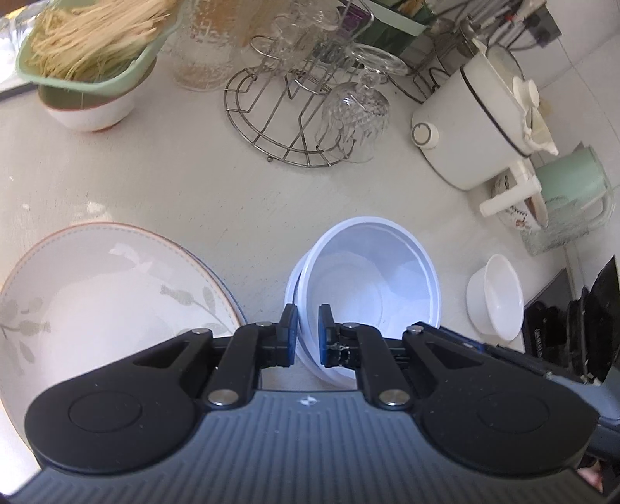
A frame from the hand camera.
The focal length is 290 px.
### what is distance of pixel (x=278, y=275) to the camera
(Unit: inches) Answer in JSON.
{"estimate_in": 9.8}

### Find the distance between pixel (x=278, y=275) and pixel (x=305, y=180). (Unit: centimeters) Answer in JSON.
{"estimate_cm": 10.6}

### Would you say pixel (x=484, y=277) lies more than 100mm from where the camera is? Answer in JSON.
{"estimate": true}

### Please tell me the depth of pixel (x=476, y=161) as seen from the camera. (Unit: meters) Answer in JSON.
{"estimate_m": 0.357}

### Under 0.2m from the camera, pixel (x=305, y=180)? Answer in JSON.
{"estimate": false}

